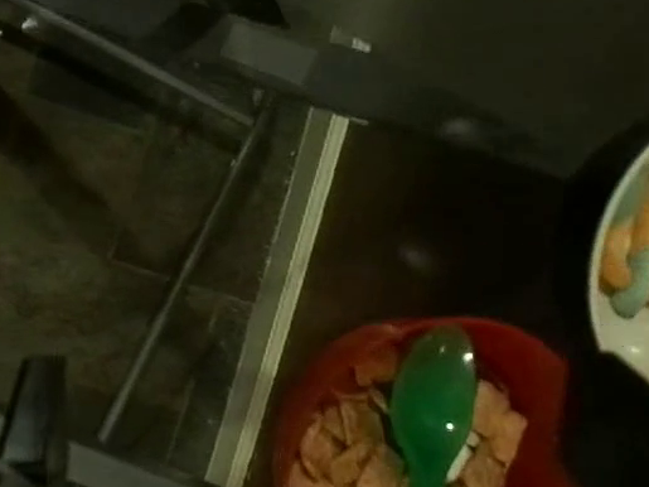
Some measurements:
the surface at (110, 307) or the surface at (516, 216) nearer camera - The surface at (516, 216).
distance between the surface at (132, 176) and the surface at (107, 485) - 0.76m.
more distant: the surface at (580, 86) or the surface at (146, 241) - The surface at (146, 241).
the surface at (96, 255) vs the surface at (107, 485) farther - The surface at (96, 255).
